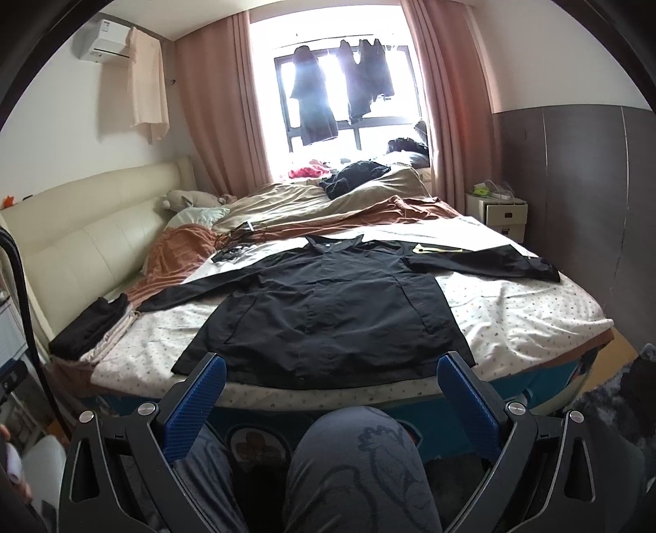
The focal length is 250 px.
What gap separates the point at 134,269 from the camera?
1.094 m

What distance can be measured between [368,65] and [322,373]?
2389 millimetres

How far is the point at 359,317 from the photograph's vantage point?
0.523 meters

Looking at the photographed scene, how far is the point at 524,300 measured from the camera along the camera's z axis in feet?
1.508

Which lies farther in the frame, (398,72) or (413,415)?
(398,72)

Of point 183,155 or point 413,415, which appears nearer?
point 413,415

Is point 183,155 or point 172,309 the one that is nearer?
point 172,309

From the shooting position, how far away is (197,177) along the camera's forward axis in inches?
69.99

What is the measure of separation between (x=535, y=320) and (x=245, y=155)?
1.975 metres

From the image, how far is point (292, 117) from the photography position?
93.13 inches

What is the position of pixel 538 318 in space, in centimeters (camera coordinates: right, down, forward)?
(43.7, 7.6, 39.8)

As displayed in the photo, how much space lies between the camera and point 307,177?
1.963 meters

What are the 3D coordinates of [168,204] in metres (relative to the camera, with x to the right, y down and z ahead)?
(-1.062, -0.510, 1.358)

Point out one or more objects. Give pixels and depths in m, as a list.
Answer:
- bed (512, 315): 0.428 m
- black jacket (328, 303): 0.581 m

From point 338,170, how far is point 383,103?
935mm

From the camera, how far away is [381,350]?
1.351 ft

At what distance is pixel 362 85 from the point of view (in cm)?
171.6

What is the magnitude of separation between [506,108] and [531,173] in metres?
0.585
